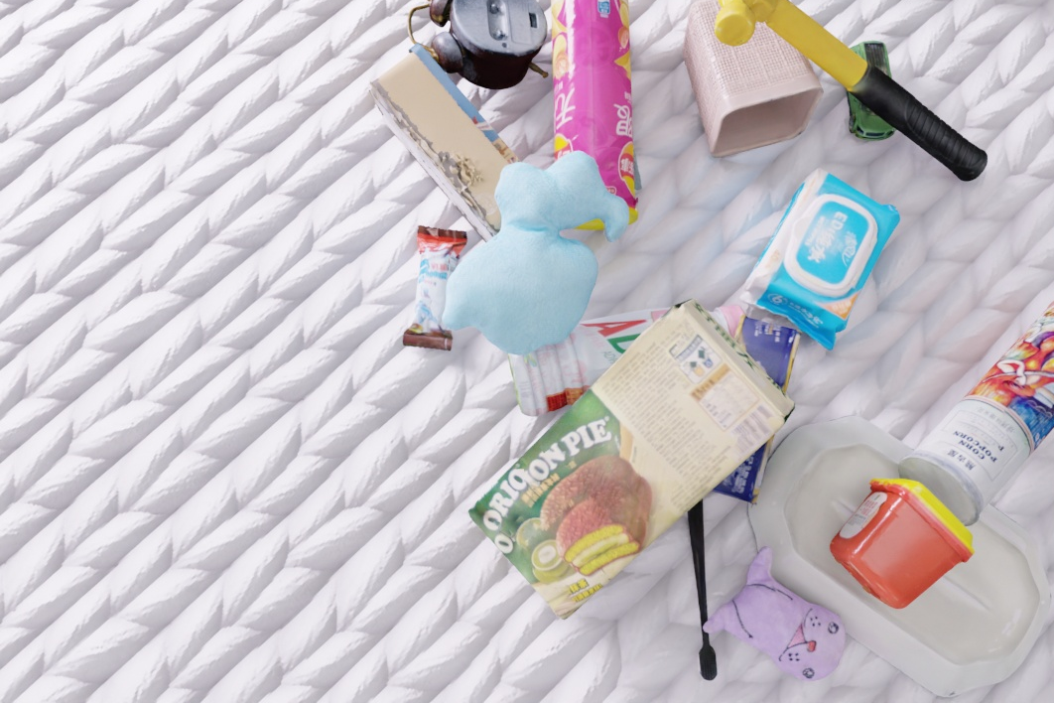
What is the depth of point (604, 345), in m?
0.714
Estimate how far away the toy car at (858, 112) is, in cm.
82.3
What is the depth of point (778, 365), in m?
0.697
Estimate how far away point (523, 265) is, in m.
0.672
